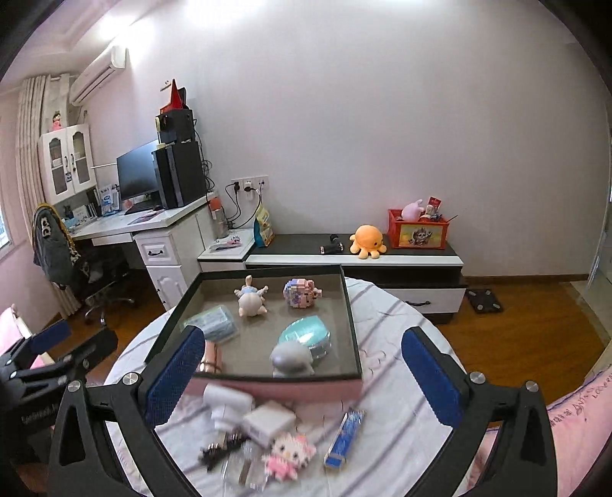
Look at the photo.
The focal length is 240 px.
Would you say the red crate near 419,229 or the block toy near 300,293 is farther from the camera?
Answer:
red crate
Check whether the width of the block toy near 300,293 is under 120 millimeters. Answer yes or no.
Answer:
yes
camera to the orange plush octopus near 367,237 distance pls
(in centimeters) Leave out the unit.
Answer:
116
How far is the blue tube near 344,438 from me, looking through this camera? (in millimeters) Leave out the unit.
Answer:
195
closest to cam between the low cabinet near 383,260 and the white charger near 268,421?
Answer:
white charger
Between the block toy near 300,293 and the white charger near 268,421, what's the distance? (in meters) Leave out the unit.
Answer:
0.22
